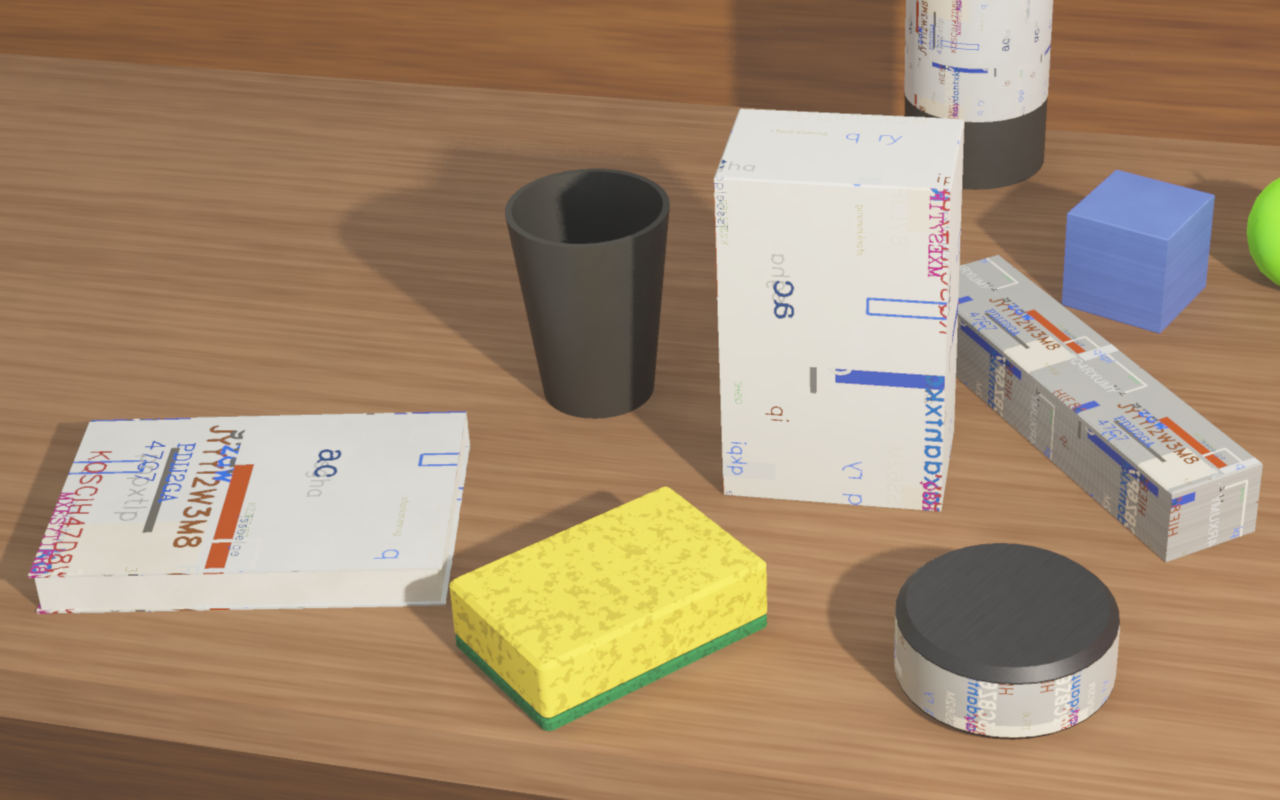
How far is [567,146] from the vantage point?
1.317 m

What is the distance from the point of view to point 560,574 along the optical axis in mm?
931

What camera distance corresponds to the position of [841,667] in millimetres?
927

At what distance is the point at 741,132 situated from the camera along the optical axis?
97.5cm

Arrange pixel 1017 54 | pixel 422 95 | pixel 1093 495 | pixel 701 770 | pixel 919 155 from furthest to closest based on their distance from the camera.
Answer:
pixel 422 95
pixel 1017 54
pixel 1093 495
pixel 919 155
pixel 701 770

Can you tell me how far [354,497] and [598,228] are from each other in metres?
0.181

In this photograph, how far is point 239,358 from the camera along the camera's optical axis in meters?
1.142

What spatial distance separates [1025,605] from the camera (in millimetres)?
898

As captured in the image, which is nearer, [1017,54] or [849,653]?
[849,653]

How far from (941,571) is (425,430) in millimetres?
254

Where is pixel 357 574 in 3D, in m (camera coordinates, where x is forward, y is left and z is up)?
(0.966, 0.116, -0.071)

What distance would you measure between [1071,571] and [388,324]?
397mm

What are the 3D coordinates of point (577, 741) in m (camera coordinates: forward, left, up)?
(0.897, 0.024, -0.130)

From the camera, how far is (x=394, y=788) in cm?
193.9

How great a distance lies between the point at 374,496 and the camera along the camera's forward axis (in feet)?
3.298

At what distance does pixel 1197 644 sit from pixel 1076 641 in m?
0.076

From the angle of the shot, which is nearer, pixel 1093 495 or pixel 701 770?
pixel 701 770
